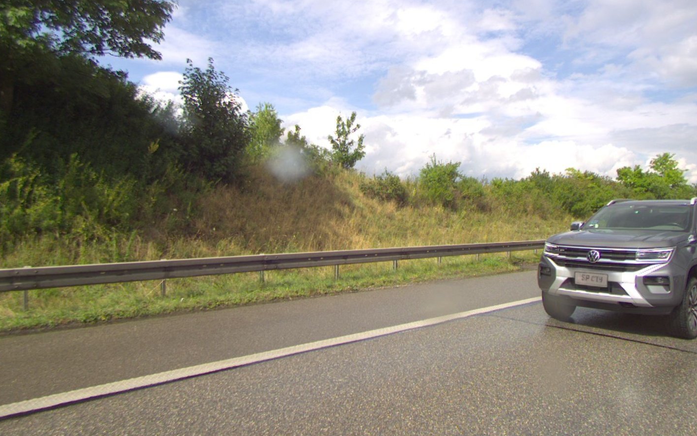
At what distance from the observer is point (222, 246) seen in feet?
40.9

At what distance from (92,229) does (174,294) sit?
3.65 m

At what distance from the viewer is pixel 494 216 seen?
2883cm

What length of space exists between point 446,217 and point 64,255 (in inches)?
760

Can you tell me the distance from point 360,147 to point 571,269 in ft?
67.3

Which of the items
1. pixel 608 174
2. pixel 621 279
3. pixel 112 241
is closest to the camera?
pixel 621 279

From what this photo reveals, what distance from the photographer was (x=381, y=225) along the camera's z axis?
802 inches

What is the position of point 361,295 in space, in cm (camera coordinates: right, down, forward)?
(25, 141, 922)

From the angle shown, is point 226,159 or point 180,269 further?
point 226,159

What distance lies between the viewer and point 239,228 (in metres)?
14.0

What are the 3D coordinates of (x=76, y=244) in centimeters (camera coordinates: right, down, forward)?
(-594, 55, 1061)

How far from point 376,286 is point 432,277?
2034mm

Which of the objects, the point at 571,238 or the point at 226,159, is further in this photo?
the point at 226,159

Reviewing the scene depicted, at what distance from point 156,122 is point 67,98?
7.95ft

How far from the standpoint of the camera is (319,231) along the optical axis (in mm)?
16399

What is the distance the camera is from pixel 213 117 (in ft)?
49.5

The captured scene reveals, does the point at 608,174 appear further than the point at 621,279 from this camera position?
Yes

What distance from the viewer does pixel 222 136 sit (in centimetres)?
1508

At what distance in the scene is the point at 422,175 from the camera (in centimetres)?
2746

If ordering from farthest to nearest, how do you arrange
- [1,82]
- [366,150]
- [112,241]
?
[366,150] > [1,82] > [112,241]

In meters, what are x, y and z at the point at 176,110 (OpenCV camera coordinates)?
(-6.18, -3.71, 17.45)

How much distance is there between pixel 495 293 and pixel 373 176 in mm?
16224

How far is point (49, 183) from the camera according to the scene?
11195 millimetres
